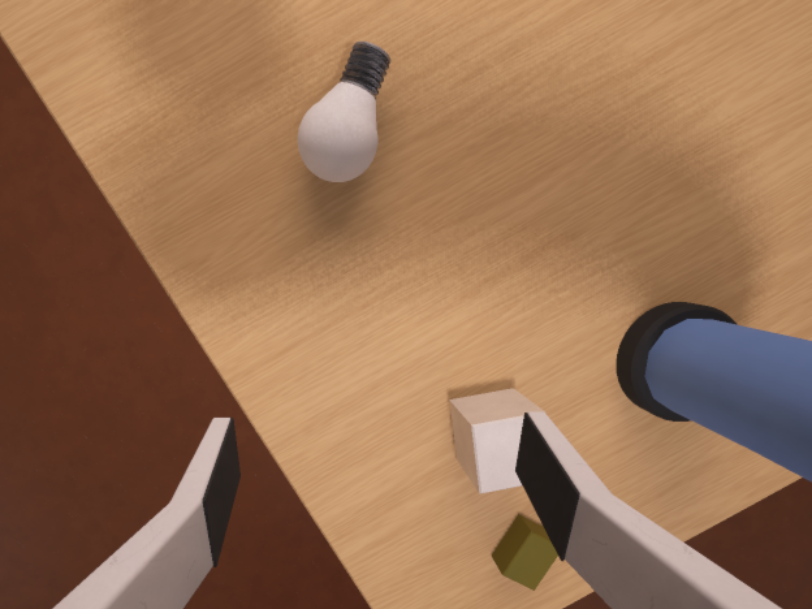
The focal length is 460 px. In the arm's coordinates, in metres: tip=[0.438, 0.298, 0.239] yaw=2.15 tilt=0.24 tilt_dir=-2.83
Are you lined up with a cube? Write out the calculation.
Cube: at (489, 436)
Where the gripper would land: (333, 313)
Offset right in the image ≈ 0.099 m
Offset up in the image ≈ -0.077 m
Image right, in the arm's axes = (cos(yaw), sin(yaw)) = (cos(2.15), sin(2.15)) = (-0.547, 0.837)
Image up, in the arm's axes = (-sin(yaw), cos(yaw)) = (-0.837, -0.547)
Move = offset right × image right + offset up × image up = 0.099 × (-0.547, 0.837) + (-0.077) × (-0.837, -0.547) = (0.010, 0.125) m
Target = tip + move = (0.438, 0.298) + (0.010, 0.125) = (0.448, 0.423) m
Distance to move = √(0.010² + 0.125²) = 0.125 m
Lined up (within 0.02 m)? 0.125 ≥ 0.02, so no
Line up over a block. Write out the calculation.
Block: at (525, 553)
Where the gripper would land: (333, 313)
Offset right in the image ≈ 0.141 m
Offset up in the image ≈ -0.186 m
Image right, in the arm's axes = (cos(yaw), sin(yaw)) = (cos(2.15), sin(2.15)) = (-0.547, 0.837)
Image up, in the arm's axes = (-sin(yaw), cos(yaw)) = (-0.837, -0.547)
Move = offset right × image right + offset up × image up = 0.141 × (-0.547, 0.837) + (-0.186) × (-0.837, -0.547) = (0.079, 0.220) m
Target = tip + move = (0.438, 0.298) + (0.079, 0.220) = (0.517, 0.518) m
Distance to move = √(0.079² + 0.220²) = 0.234 m
Lined up already (within 0.02 m)? 0.234 ≥ 0.02, so no
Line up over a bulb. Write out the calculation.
Bulb: at (345, 119)
Where the gripper would land: (333, 313)
Offset right in the image ≈ 0.006 m
Offset up in the image ≈ 0.123 m
Image right, in the arm's axes = (cos(yaw), sin(yaw)) = (cos(2.15), sin(2.15)) = (-0.547, 0.837)
Image up, in the arm's axes = (-sin(yaw), cos(yaw)) = (-0.837, -0.547)
Move = offset right × image right + offset up × image up = 0.006 × (-0.547, 0.837) + 0.123 × (-0.837, -0.547) = (-0.106, -0.062) m
Target = tip + move = (0.438, 0.298) + (-0.106, -0.062) = (0.332, 0.236) m
Distance to move = √((-0.106)² + (-0.062)²) = 0.123 m
Lined up already (within 0.02 m)? 0.123 ≥ 0.02, so no
